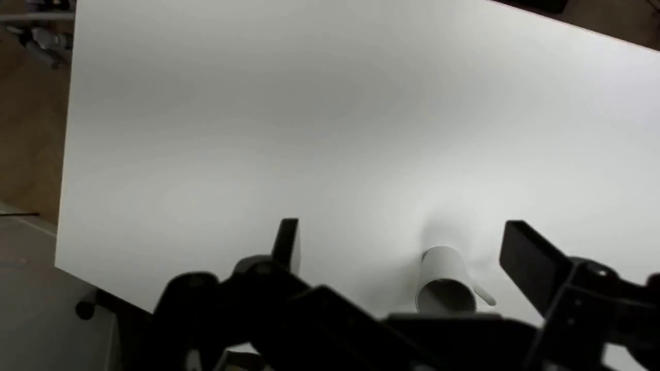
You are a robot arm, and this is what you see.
Depth estimate for the mug at (x=445, y=268), please.
The photo places the mug at (x=445, y=268) at a depth of 21.5 inches.
Out of the point at (x=11, y=283) and the point at (x=430, y=144), which is closer in?
Between the point at (x=430, y=144) and the point at (x=11, y=283), the nearer to the camera turns out to be the point at (x=430, y=144).
what depth is the point at (x=443, y=310) at
From the viewpoint of this photo, the point at (x=443, y=310) is 22.4 inches away.
